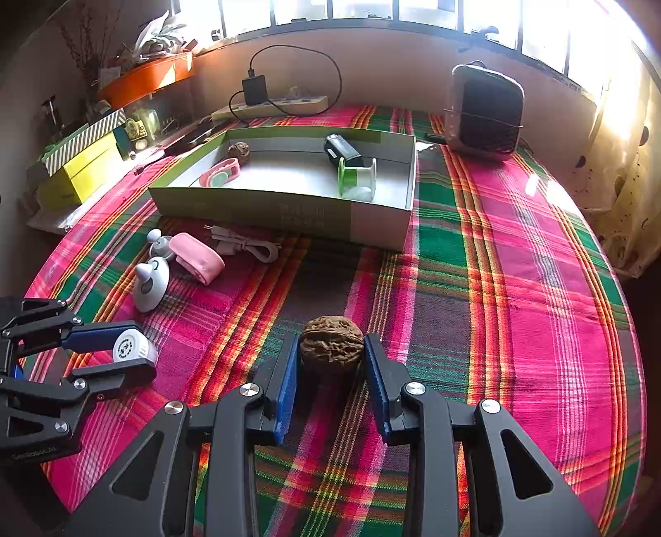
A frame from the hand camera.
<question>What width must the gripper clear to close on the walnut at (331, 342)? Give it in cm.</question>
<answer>3 cm</answer>
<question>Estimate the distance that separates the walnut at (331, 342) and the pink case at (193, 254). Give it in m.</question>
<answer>0.11 m</answer>
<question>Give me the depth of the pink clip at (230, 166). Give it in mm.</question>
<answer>237 mm</answer>
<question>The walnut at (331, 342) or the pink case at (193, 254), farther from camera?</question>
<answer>the pink case</answer>
